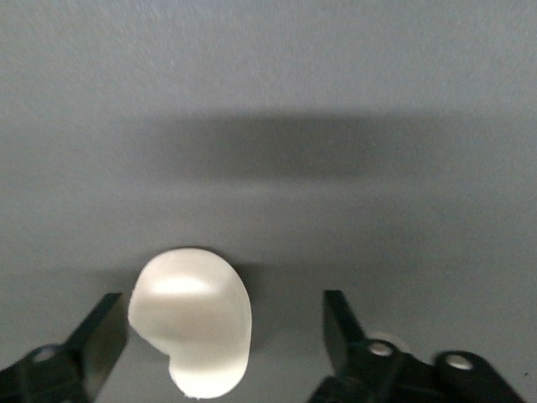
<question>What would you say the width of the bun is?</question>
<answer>1.7 inches.</answer>
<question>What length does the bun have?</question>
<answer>2.5 inches.</answer>
